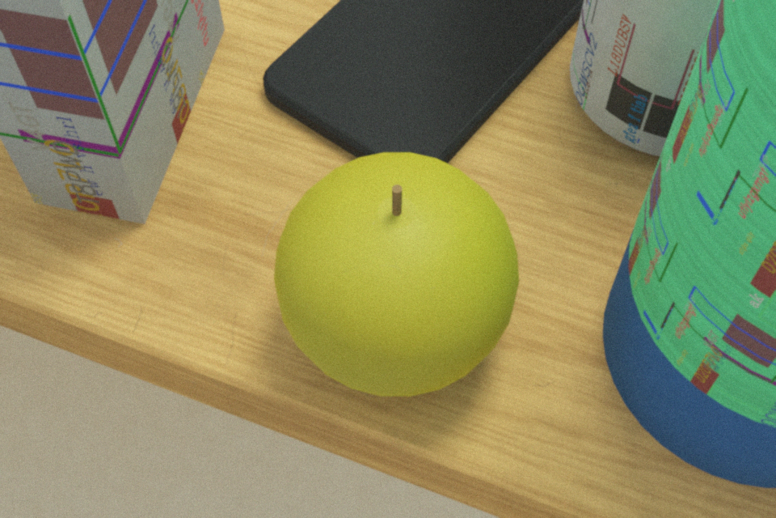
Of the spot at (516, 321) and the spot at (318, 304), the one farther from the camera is the spot at (516, 321).
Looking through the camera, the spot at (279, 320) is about 310mm away.
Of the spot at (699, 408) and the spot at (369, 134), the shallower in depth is the spot at (699, 408).
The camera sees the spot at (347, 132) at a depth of 337mm.
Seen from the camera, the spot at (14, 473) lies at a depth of 1063mm.
